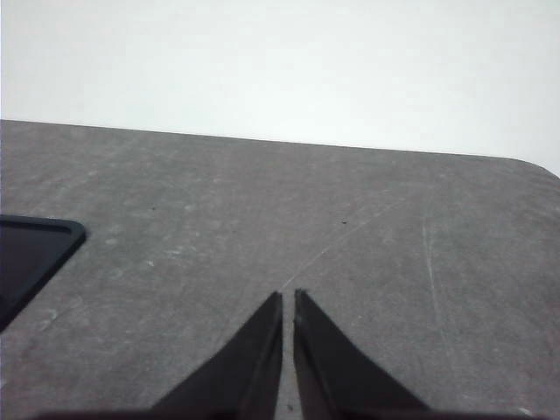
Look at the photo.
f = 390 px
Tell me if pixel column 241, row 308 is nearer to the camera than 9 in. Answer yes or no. no
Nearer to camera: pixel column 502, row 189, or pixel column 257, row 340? pixel column 257, row 340
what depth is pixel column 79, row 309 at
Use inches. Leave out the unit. 12.4
